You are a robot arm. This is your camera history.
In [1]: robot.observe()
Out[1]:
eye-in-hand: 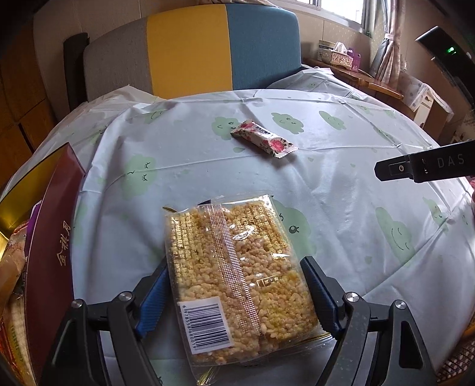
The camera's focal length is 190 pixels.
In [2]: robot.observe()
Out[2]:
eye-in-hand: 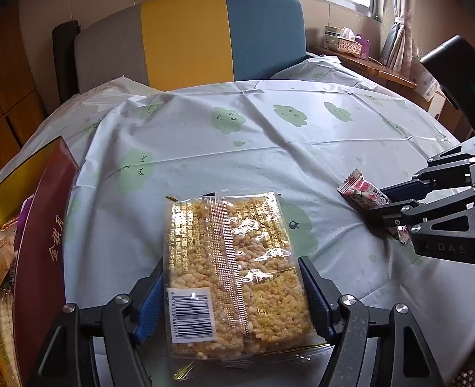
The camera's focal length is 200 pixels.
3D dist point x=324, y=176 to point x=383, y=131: 19.7 cm
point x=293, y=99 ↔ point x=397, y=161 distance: 19.1 cm
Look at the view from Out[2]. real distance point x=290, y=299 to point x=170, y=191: 12.5 cm
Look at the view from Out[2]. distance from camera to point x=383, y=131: 25.6 cm
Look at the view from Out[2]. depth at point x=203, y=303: 8.1 cm
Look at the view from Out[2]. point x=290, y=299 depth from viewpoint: 8.4 cm
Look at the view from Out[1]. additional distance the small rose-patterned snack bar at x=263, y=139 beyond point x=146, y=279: 11.7 cm
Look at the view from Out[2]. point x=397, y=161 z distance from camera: 20.4 cm
